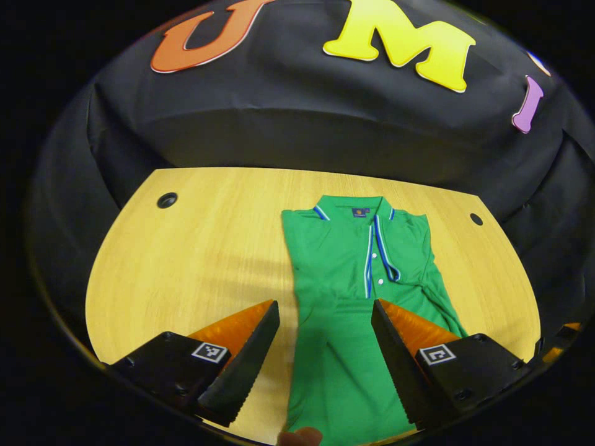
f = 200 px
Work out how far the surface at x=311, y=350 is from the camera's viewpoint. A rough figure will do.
20 cm
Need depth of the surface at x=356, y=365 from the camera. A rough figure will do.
18 cm
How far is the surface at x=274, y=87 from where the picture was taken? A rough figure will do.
32 cm
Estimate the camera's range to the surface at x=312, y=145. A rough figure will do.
43 cm
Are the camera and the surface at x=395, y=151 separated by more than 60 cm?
no
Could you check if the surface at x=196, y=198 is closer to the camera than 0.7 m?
yes
